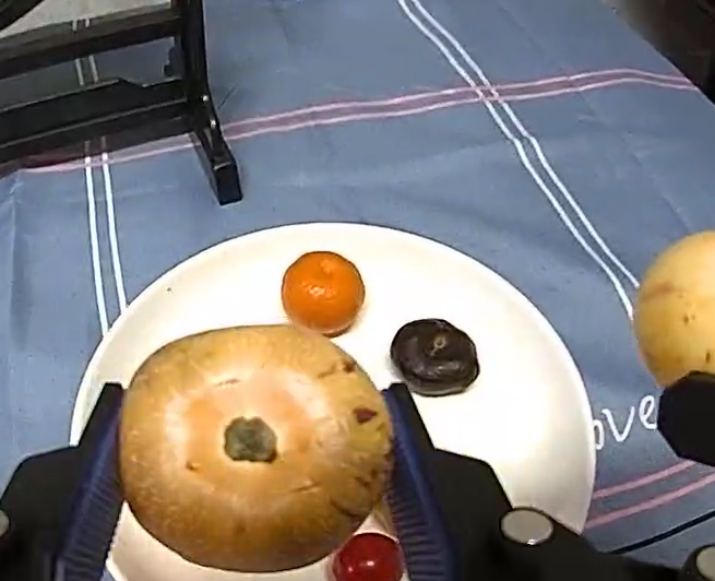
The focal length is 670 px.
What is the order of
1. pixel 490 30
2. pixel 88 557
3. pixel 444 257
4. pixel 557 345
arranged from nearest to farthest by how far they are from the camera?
pixel 88 557
pixel 557 345
pixel 444 257
pixel 490 30

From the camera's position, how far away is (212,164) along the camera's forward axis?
0.438 meters

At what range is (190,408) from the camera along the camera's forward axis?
0.098 metres

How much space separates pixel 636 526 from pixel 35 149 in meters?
0.452

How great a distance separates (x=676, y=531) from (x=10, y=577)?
34.3 centimetres

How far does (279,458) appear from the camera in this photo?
0.324 feet

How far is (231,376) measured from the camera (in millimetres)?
101

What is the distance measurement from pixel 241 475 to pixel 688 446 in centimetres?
8.0

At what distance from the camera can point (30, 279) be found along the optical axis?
0.385 m

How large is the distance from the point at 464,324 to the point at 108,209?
0.250 metres

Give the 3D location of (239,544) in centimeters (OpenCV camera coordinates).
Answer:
(-1.7, 3.9, 9.6)

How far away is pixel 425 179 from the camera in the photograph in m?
0.458

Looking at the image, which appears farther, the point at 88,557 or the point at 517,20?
the point at 517,20

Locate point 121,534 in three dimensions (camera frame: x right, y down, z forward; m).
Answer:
(-0.102, 0.112, 0.275)

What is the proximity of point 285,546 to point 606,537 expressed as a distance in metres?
0.273

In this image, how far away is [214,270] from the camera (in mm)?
372

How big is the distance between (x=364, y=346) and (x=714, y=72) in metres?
1.355

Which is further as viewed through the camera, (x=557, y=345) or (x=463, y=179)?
(x=463, y=179)

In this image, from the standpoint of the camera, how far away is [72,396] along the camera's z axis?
1.110 feet

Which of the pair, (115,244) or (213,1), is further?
(213,1)

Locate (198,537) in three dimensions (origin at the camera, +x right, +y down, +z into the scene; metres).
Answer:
(-0.023, 0.038, 0.096)

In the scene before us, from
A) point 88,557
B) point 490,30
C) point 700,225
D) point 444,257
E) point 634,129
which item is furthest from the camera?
point 490,30

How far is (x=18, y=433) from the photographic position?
12.60 inches
